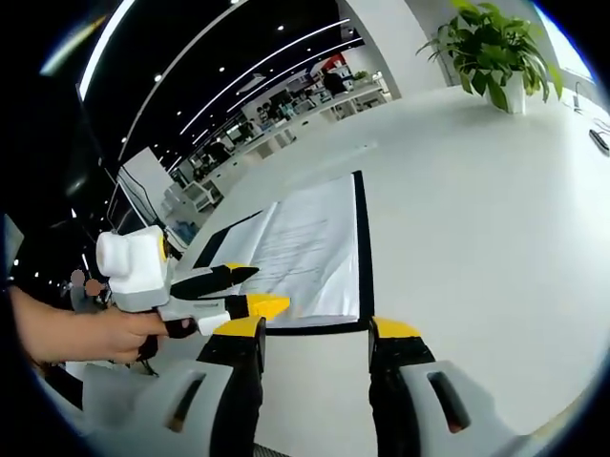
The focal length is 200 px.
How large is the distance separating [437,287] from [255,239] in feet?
1.068

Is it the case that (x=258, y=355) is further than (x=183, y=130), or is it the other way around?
(x=183, y=130)

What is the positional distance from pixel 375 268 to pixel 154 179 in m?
4.930

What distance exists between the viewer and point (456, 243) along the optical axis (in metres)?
0.168

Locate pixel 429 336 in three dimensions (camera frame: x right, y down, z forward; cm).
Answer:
(10.1, 8.8, 12.5)

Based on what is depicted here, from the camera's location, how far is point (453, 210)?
0.198 m

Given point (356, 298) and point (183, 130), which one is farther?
point (183, 130)

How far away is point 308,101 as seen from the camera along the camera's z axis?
372.5cm

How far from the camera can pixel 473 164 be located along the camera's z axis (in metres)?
0.228

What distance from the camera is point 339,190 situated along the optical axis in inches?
14.44

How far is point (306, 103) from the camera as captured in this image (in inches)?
146.87

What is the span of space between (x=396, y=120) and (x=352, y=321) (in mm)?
637

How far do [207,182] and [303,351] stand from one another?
11.334 feet

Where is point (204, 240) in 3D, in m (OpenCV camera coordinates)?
(-0.342, 0.041, 0.627)

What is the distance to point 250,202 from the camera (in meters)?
0.637

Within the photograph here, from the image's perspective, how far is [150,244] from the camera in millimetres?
143

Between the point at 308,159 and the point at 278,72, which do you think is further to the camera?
the point at 278,72

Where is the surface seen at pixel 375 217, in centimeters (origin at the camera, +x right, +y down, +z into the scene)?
(9.8, -1.6, 26.9)

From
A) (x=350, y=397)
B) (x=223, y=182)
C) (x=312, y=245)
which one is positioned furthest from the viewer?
(x=223, y=182)

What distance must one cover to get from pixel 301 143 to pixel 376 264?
0.877 meters

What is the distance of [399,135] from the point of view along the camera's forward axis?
0.448 metres

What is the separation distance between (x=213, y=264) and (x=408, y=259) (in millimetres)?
412

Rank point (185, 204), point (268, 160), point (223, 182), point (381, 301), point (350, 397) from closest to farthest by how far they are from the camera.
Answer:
point (350, 397) → point (381, 301) → point (268, 160) → point (223, 182) → point (185, 204)
